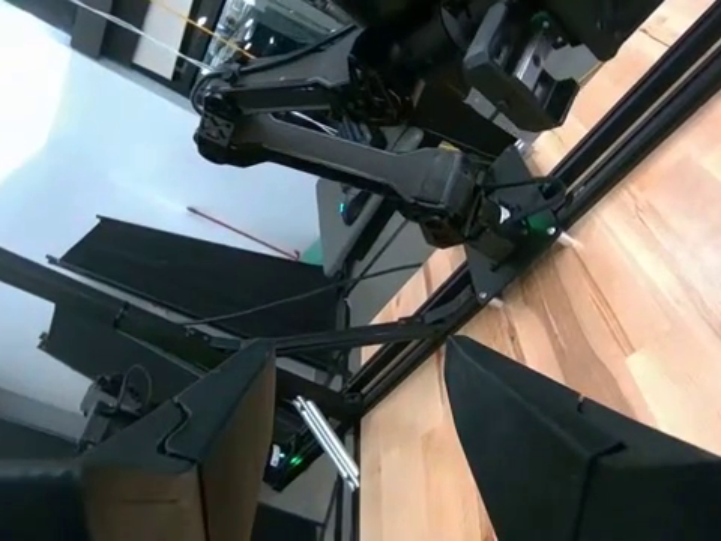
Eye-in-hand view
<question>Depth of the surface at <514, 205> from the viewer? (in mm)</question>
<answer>586 mm.</answer>
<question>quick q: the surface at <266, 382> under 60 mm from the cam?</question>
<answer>No</answer>
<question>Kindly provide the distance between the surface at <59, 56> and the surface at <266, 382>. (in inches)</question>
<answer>Best guess: 163.2 in.</answer>
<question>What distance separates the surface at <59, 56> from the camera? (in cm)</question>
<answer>The depth is 328.9 cm.</answer>
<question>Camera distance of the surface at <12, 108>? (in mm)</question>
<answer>I'd say 3228 mm.</answer>
